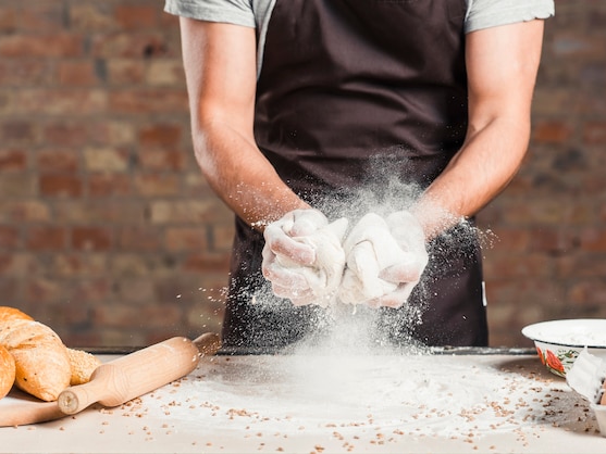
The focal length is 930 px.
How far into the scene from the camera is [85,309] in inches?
112

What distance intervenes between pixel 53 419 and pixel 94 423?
0.05 m

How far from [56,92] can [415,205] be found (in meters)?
1.59

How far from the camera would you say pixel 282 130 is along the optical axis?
180 cm

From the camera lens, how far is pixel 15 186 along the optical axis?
2.79 meters

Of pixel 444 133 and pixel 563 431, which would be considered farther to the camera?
pixel 444 133

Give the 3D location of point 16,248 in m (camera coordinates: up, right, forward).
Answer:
(-0.06, -0.87, 2.82)

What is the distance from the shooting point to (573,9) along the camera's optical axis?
2.67m

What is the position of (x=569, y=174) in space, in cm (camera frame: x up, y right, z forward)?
(15, 78, 272)

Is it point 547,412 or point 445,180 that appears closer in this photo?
point 547,412

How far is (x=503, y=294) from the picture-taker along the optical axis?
276 cm

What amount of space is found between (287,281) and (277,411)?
16cm

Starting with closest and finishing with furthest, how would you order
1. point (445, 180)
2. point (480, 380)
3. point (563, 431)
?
point (563, 431)
point (480, 380)
point (445, 180)

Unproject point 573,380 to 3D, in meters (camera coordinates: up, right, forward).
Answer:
(-0.18, 0.32, 1.12)

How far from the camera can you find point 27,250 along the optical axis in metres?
2.82

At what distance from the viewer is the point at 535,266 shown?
2751mm

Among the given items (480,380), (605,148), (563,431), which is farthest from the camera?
(605,148)

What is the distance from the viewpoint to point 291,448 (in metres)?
1.02

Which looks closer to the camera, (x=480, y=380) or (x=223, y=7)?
(x=480, y=380)

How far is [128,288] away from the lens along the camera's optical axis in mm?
2824

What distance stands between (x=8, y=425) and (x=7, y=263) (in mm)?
1829

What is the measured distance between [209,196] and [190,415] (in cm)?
167

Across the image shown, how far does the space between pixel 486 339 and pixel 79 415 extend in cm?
94
